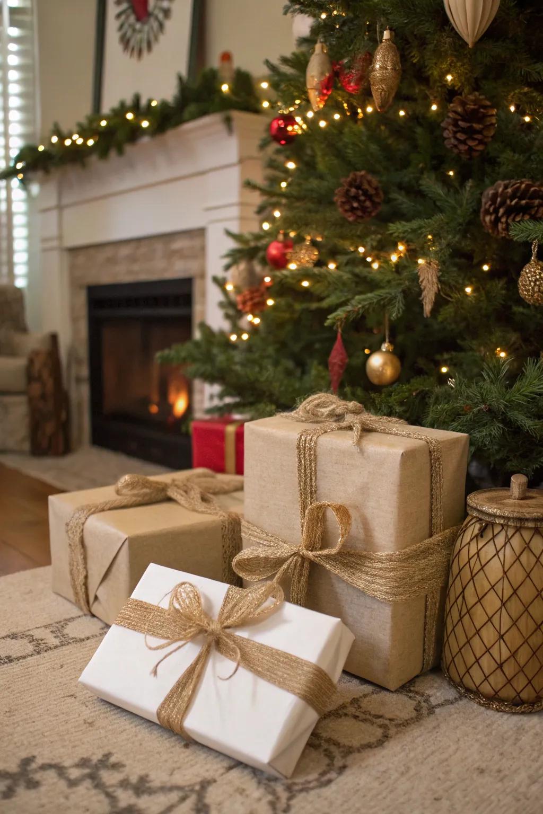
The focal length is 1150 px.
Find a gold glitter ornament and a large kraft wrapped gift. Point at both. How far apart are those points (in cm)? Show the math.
Gold glitter ornament: at (385, 72), depth ≈ 168.0 cm
Large kraft wrapped gift: at (380, 536), depth ≈ 150.0 cm
Offset in the image plane ≈ 65.5 cm
Depth offset = 168.0 - 150.0 = 18.0 cm
Total distance = √(offset in the image plane² + depth offset²) = √(65.5² + 18.0²) = 67.9 cm
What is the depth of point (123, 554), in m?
1.687
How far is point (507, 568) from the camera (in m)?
1.470
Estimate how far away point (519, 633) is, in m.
1.467
